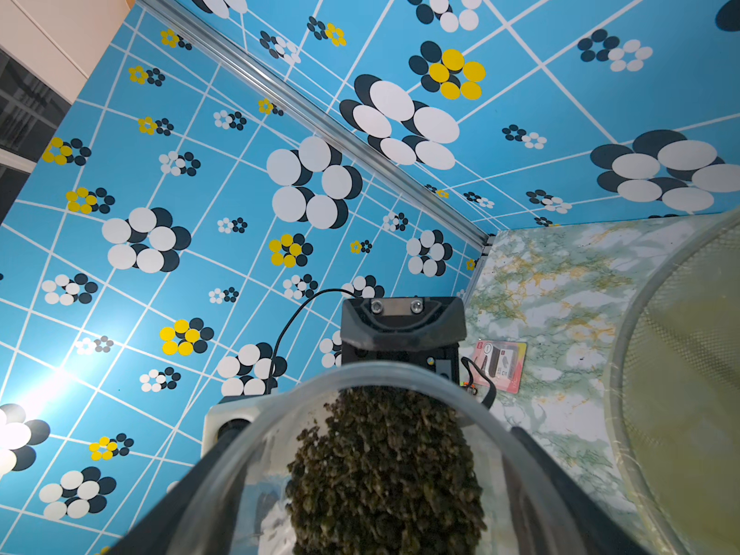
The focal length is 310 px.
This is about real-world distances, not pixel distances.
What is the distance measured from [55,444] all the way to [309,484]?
33.42 inches

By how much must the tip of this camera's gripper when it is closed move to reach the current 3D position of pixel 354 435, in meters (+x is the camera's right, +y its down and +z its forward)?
(-0.003, -0.001, 0.005)

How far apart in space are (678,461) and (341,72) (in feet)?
2.169

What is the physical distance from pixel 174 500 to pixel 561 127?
577mm

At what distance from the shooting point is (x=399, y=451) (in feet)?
0.320

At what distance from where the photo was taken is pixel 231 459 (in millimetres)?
85

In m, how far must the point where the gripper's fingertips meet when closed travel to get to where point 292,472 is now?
0.026

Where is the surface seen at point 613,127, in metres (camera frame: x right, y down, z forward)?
(0.333, -0.191, 0.431)

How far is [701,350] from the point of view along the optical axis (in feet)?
0.854

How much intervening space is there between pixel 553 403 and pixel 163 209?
2.741 feet

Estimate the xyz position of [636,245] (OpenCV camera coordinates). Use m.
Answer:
(0.449, -0.050, 0.537)

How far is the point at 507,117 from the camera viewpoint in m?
0.501

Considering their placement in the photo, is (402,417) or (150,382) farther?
(150,382)

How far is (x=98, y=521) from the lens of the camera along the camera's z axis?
25.76 inches

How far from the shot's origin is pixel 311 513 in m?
0.094

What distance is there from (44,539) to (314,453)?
37.15 inches

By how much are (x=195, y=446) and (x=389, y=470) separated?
2.633ft

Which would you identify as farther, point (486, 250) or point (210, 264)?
point (486, 250)

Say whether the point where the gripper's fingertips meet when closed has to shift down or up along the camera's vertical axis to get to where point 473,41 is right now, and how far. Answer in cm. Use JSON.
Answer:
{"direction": "up", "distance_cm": 34.5}

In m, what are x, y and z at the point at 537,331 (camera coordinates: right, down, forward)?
(0.329, 0.099, 0.622)

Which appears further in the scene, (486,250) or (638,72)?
(486,250)

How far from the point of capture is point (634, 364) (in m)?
0.246

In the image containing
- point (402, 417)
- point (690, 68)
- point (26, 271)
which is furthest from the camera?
point (26, 271)

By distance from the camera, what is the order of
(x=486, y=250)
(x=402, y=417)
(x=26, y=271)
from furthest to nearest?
(x=486, y=250) > (x=26, y=271) > (x=402, y=417)

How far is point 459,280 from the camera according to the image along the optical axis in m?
0.938

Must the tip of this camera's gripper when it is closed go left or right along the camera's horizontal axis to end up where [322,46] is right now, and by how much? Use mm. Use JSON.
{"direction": "left", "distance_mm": 84}

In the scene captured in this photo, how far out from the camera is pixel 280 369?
0.768 meters
